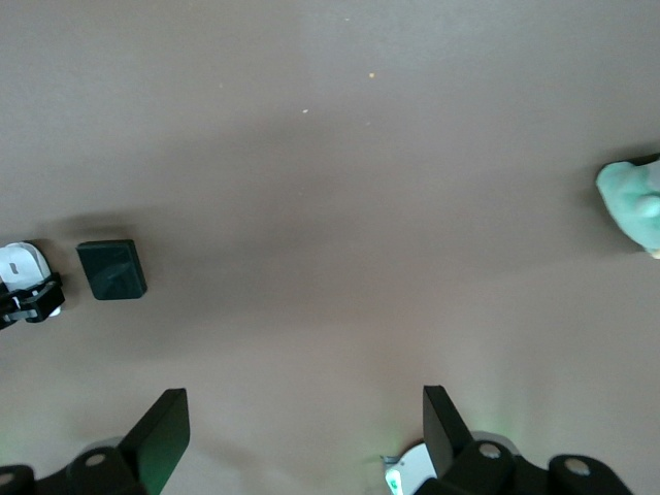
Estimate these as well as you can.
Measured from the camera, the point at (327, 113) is 0.451 metres away.
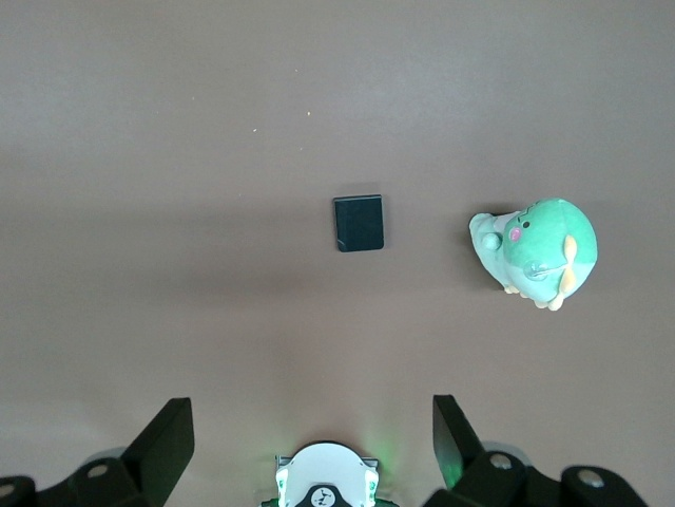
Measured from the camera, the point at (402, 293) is 0.661 metres away.
